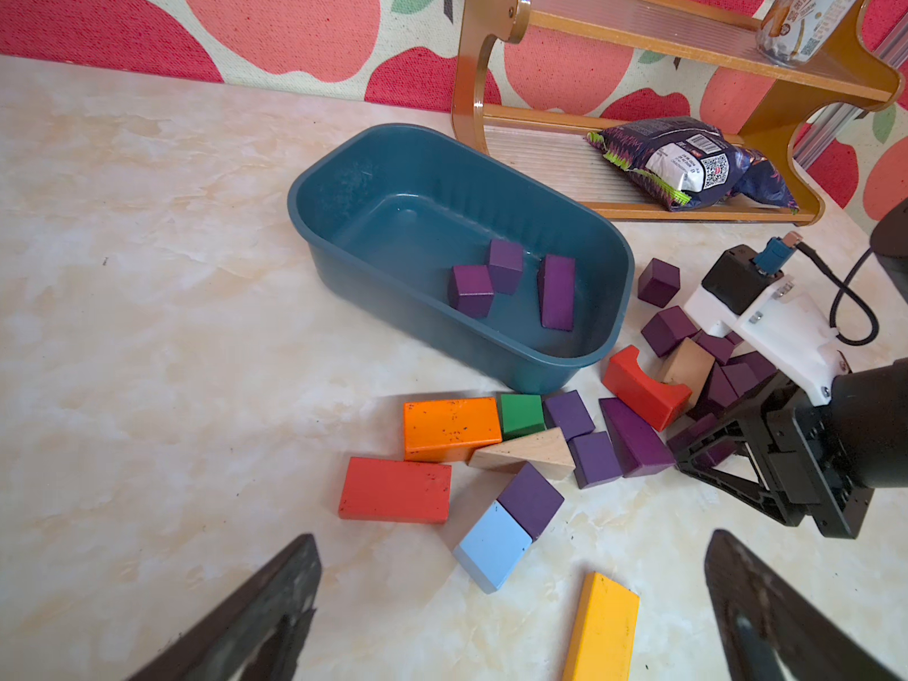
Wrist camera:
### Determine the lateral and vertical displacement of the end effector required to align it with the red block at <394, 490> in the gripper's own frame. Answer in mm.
left: 65 and down: 85

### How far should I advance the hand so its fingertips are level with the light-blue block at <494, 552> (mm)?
68

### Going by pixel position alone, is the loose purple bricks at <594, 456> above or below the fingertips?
above

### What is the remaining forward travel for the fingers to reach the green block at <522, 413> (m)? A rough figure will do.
0.15

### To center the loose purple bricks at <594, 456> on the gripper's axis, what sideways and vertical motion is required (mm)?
right: 59 and down: 101

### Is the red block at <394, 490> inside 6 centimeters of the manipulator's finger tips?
no

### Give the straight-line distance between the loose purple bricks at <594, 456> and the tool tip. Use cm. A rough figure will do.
18

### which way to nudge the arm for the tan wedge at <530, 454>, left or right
right

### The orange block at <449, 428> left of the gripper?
yes

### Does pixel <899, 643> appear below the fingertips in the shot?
yes

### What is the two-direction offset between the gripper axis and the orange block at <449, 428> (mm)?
left: 36 and down: 65

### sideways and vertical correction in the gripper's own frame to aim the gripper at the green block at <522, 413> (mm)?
right: 10 and down: 79

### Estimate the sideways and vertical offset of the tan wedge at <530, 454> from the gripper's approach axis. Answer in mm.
right: 14 and down: 81

